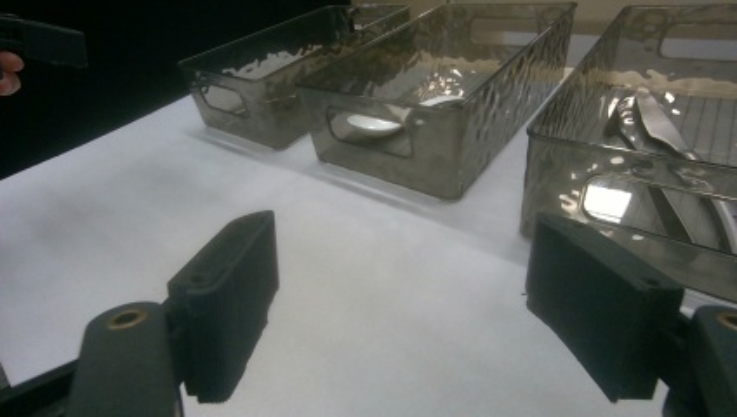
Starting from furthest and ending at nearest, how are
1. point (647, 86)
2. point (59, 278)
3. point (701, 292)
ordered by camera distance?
point (647, 86) > point (59, 278) > point (701, 292)

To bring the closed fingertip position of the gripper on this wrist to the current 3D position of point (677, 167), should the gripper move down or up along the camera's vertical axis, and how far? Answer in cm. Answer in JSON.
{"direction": "up", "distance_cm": 2.5}

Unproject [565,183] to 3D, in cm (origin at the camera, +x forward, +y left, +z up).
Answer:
(20.6, -10.8, 1.4)

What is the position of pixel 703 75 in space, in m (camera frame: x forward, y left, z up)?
(0.341, -0.304, 0.121)

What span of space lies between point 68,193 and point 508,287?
1.418 feet

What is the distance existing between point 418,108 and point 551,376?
6.76 inches

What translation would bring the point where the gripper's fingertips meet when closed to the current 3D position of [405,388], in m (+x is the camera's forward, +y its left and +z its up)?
(0.073, -0.010, -0.082)

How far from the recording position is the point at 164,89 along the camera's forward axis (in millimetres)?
677

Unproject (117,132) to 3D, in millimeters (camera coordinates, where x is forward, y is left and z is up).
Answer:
(493, 330, 100)

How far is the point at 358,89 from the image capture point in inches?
15.11

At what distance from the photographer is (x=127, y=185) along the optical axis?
384 millimetres

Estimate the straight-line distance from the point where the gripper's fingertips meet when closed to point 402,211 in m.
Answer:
0.178

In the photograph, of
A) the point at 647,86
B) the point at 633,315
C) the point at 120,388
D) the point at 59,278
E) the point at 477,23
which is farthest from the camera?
the point at 477,23

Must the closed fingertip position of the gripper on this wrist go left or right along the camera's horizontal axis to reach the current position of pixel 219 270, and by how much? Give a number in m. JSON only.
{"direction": "left", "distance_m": 0.032}

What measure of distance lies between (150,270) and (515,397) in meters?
0.259

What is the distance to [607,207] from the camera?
200 millimetres

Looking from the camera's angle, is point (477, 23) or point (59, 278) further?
point (477, 23)

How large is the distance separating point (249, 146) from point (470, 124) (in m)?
0.249

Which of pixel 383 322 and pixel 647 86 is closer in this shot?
pixel 383 322

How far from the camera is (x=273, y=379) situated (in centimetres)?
20.0

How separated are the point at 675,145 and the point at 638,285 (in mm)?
308

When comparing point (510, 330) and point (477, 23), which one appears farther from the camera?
point (477, 23)

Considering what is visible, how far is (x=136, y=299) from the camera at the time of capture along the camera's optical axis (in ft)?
0.853

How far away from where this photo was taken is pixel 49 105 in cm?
55.5

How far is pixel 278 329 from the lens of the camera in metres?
0.224

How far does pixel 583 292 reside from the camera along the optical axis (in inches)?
3.01

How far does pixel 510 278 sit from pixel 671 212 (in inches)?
3.39
